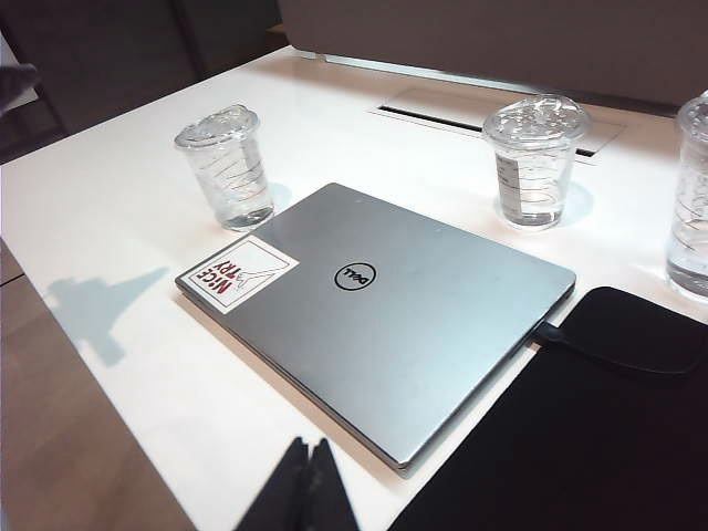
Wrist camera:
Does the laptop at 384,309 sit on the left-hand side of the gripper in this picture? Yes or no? No.
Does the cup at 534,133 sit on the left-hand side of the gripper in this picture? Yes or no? No.
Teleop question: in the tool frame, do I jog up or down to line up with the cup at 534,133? Down.
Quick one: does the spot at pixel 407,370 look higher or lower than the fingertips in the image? Higher.
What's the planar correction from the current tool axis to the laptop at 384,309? 2.4 cm right and 18.0 cm down.
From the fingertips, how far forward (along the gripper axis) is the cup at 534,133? Around 39.2 cm.
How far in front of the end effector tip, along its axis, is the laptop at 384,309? Around 29.0 cm.
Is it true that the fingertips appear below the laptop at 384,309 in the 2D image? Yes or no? Yes.
